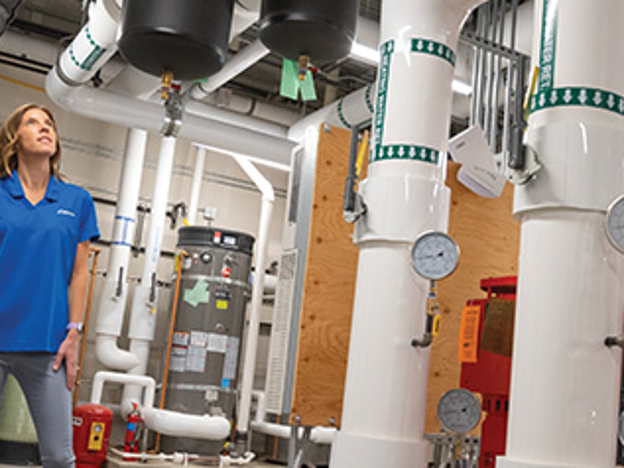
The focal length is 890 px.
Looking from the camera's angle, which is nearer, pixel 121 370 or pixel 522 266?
pixel 522 266

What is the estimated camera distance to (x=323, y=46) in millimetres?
3786

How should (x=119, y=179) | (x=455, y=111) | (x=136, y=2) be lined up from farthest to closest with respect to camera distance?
1. (x=119, y=179)
2. (x=455, y=111)
3. (x=136, y=2)

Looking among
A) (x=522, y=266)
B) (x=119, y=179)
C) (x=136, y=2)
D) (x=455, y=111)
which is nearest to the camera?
(x=522, y=266)

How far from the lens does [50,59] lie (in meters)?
7.86

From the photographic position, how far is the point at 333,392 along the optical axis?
4273 millimetres

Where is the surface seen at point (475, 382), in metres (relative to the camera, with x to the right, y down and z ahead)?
(0.63, 0.56, 3.41)

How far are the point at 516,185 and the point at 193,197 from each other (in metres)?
6.33

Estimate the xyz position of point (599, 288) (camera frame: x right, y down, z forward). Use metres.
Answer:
(0.77, 0.14, 2.33)

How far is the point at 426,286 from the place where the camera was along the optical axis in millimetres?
3055

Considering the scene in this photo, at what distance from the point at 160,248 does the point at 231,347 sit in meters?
1.43

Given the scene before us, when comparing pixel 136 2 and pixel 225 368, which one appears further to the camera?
pixel 225 368

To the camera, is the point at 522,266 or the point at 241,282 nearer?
the point at 522,266

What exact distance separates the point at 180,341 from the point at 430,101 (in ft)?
15.5

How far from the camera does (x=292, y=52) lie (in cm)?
385

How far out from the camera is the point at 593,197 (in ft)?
7.70

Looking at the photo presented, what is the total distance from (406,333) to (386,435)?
34 cm

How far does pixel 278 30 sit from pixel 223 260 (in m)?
3.96

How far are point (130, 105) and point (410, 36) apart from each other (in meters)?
4.41

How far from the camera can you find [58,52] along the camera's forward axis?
772 centimetres

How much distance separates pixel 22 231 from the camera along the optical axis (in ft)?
9.38

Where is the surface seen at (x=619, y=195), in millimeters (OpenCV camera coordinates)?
(839, -105, 2372)

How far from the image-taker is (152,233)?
311 inches
